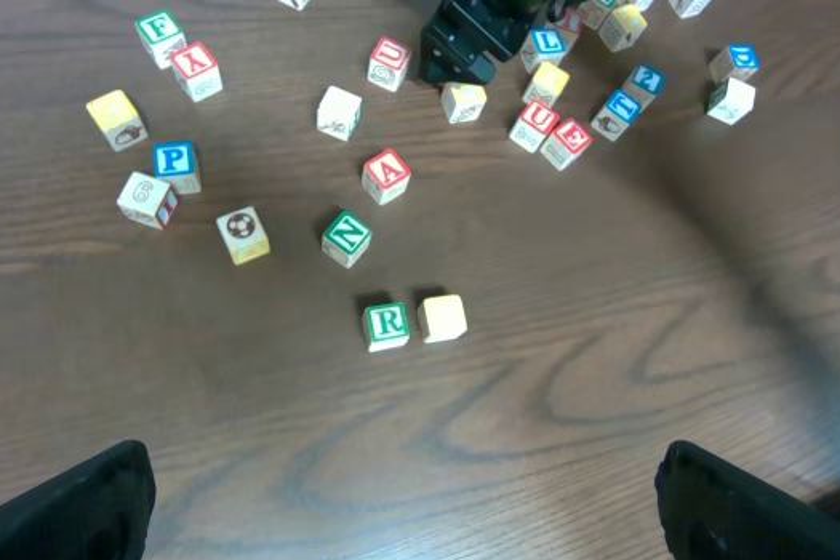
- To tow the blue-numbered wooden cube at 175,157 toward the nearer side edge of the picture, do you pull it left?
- yes
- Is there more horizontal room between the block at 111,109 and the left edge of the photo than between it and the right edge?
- no
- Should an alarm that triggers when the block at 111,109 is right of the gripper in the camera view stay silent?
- yes
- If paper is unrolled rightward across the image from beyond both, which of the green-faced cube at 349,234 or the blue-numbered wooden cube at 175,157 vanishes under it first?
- the blue-numbered wooden cube
